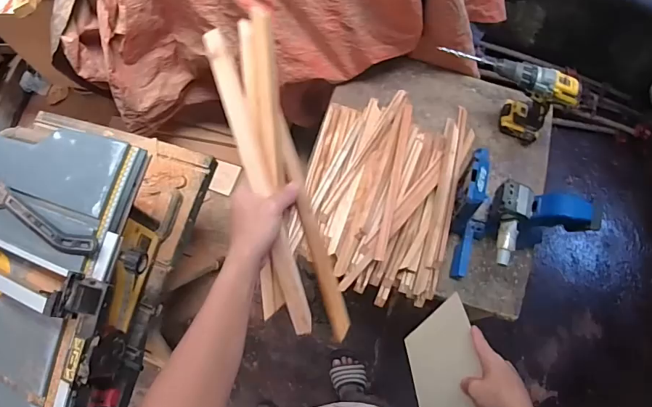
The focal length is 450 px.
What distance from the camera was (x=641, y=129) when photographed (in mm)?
1656

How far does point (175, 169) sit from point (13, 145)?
423mm

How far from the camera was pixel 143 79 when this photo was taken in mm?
1224

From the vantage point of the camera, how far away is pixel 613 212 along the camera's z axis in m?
1.676

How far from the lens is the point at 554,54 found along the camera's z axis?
1746 mm

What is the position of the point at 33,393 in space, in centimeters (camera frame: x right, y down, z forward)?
(-51.9, 34.2, 62.1)

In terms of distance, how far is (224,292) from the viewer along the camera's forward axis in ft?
1.537

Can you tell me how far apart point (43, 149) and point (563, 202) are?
1092 mm

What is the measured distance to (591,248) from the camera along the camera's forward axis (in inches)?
62.96

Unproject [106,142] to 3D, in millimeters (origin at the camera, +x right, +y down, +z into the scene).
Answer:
(-406, -119, 755)

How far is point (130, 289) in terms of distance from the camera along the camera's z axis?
94.9 centimetres

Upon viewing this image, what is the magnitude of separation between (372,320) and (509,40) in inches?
53.28

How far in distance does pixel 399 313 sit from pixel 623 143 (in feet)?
4.413

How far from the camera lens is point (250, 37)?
0.517 meters

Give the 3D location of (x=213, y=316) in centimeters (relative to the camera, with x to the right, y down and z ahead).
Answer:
(-11.7, 11.8, 44.7)

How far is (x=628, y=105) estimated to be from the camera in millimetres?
1776

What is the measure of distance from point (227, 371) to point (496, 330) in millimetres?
1394

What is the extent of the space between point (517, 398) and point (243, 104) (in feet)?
1.657
